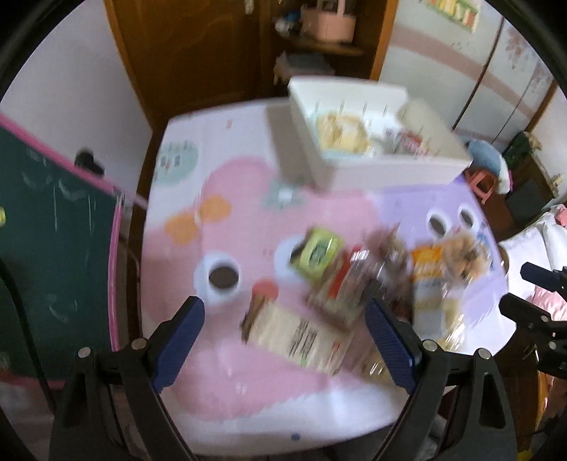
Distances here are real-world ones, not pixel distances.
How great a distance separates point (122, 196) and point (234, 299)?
0.491 metres

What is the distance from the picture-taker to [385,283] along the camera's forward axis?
10.68 inches

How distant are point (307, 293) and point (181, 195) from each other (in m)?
0.257

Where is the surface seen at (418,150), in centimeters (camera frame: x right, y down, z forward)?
(24.1, -15.9, 30.7)

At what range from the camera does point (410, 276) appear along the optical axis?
0.880 ft

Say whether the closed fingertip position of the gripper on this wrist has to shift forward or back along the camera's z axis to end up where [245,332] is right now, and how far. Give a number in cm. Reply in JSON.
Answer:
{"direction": "forward", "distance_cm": 12.5}

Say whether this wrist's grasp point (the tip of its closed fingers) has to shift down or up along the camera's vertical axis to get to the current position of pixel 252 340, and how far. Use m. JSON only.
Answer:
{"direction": "down", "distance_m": 0.091}

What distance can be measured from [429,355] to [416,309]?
20.4 cm

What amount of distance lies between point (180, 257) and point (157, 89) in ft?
4.677

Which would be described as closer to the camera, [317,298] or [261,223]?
[317,298]

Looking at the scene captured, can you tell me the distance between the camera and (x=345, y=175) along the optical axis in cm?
29.4

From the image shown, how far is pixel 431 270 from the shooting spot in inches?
9.15

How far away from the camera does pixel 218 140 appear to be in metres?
0.393

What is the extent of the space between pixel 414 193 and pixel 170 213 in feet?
1.422

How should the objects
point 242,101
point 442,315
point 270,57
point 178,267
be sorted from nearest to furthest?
point 442,315, point 178,267, point 270,57, point 242,101

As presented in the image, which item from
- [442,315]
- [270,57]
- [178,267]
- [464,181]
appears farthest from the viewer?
[270,57]

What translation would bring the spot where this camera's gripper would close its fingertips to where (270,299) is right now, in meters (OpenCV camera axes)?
(-0.014, 0.041, 0.140)

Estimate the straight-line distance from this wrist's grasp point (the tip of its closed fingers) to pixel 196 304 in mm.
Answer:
52

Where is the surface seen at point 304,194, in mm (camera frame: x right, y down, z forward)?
(35, -72, 338)

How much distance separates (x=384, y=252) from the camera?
0.278 m

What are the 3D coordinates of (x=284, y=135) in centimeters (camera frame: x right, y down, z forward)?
(0.5, -20.6, 39.6)

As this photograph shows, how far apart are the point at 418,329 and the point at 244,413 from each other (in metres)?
0.245

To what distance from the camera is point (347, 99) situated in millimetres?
400

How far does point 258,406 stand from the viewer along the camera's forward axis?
0.706ft

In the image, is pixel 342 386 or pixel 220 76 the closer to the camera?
pixel 342 386

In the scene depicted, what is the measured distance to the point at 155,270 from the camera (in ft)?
0.939
